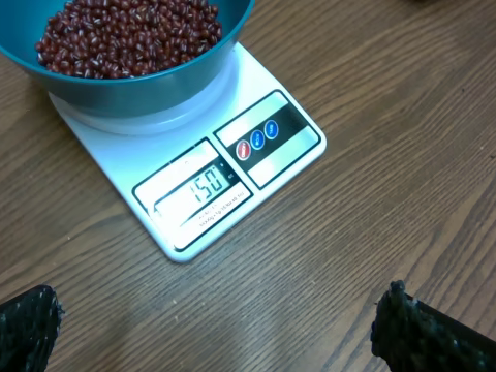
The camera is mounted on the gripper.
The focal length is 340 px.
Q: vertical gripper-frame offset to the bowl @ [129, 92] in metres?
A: 0.039 m up
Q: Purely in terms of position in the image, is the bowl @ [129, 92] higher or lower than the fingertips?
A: higher
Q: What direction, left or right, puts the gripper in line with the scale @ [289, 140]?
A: right
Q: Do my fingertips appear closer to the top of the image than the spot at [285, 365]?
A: yes
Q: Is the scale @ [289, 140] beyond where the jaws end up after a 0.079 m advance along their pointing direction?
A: yes
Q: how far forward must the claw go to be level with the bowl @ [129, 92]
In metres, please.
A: 0.110 m
